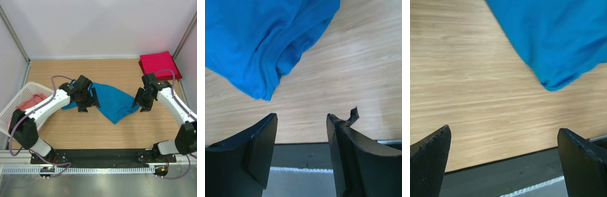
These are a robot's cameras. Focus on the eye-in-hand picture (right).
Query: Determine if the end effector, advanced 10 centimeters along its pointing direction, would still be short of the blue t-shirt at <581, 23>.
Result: Yes.
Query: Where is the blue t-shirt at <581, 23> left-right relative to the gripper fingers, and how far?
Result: Close to 8.8 centimeters to the right.
